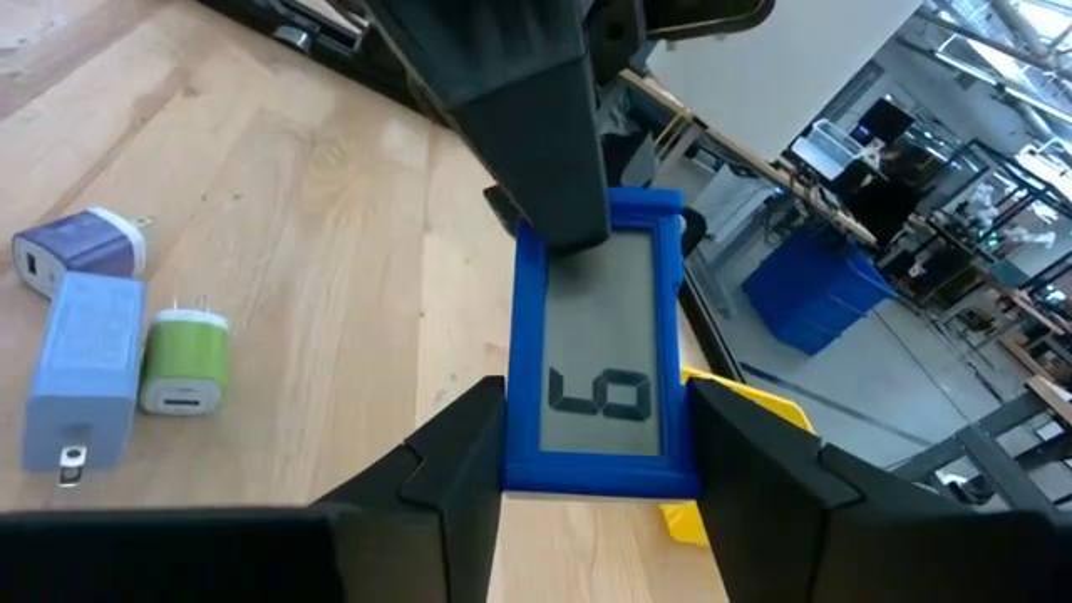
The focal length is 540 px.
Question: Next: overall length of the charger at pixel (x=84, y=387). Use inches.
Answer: 3.0 inches

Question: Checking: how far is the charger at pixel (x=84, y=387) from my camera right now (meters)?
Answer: 0.177 meters

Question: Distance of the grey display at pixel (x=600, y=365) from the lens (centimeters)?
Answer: 10.1 centimeters

